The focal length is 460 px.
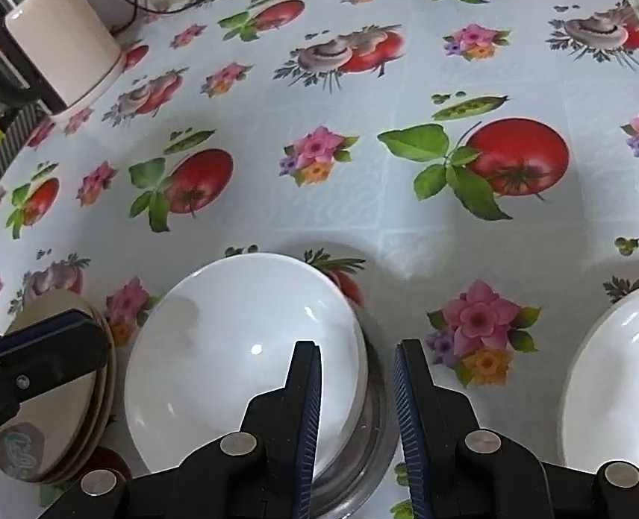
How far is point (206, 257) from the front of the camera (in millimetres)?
317

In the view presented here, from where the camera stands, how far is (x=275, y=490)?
0.073 meters

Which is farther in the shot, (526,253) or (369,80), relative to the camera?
(369,80)

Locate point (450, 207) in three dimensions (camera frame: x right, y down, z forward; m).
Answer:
(0.078, -0.031, 0.266)

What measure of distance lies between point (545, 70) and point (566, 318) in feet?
0.653

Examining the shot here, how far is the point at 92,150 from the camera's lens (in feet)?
1.536

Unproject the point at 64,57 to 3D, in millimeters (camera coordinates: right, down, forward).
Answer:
(-337, -255, 490)

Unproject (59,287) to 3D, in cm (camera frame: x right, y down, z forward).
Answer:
(-23.6, 2.8, 36.8)

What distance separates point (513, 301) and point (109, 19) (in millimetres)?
777

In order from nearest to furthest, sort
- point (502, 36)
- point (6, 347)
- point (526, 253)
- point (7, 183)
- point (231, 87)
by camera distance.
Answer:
point (6, 347)
point (526, 253)
point (502, 36)
point (231, 87)
point (7, 183)

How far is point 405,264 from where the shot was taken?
258mm

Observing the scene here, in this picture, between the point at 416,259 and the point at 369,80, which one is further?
the point at 369,80

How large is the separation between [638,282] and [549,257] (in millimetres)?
53

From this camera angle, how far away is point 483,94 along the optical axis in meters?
0.303

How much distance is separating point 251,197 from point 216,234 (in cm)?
3.7

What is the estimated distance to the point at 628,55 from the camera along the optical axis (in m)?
0.272

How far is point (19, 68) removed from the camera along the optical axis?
1.528 feet

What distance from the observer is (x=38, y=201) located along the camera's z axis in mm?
464

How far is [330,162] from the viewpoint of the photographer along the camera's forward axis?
321 mm

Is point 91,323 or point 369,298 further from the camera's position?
point 369,298

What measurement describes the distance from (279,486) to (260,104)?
1.194 ft

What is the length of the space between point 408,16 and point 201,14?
32.9cm

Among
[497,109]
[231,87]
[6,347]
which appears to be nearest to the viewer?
[6,347]
